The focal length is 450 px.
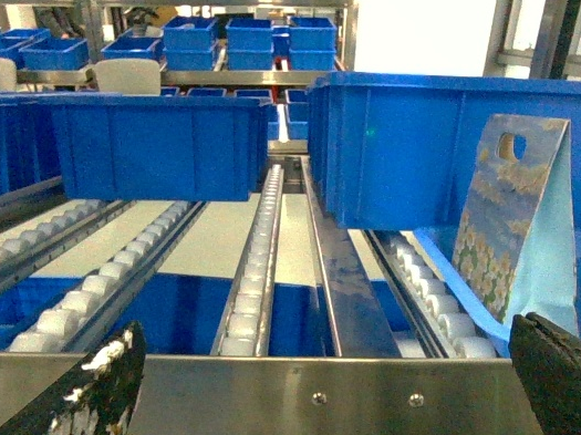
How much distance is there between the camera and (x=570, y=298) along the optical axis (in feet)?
0.971

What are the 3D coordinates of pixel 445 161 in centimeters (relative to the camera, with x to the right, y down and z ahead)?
(16.7, -6.1, 48.3)

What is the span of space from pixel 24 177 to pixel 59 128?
0.362 ft

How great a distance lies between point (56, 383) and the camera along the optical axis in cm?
7.7

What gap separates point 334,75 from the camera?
1.509 ft

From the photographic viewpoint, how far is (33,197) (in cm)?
71.6

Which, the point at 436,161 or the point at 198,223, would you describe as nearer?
the point at 436,161

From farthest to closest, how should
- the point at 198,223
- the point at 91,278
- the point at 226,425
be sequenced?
the point at 198,223
the point at 91,278
the point at 226,425

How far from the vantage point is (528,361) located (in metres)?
0.095

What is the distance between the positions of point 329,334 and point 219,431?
9.8 centimetres

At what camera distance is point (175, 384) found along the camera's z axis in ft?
0.828

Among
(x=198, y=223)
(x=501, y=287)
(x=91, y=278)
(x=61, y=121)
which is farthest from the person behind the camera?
(x=198, y=223)

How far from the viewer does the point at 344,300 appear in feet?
1.095

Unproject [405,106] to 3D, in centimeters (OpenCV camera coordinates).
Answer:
(11.9, -11.5, 46.8)

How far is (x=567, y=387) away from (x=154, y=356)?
224 mm

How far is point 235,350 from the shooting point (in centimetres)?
32.3

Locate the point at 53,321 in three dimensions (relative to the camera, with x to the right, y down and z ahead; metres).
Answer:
(-0.183, 0.081, 0.343)

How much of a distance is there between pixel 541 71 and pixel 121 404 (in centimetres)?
102.0

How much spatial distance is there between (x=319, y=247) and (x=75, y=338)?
23.3 cm

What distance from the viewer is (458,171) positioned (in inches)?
19.16

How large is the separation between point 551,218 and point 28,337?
366 millimetres

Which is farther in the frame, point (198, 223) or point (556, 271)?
point (198, 223)
